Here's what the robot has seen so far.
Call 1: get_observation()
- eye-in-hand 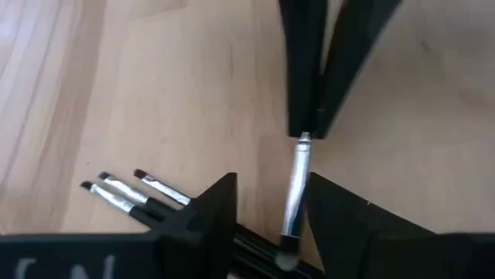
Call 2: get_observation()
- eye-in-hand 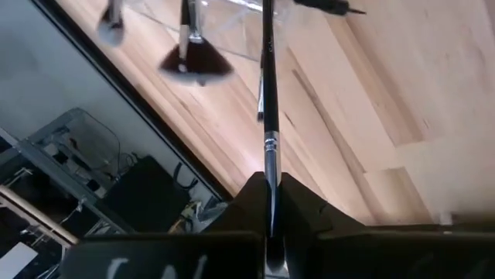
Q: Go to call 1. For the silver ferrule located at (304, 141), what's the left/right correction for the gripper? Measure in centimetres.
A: 1.2 cm right
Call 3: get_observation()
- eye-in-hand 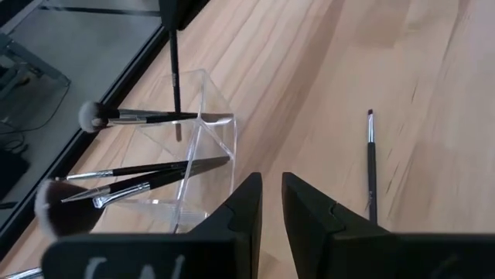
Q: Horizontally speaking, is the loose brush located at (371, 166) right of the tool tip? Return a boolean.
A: true
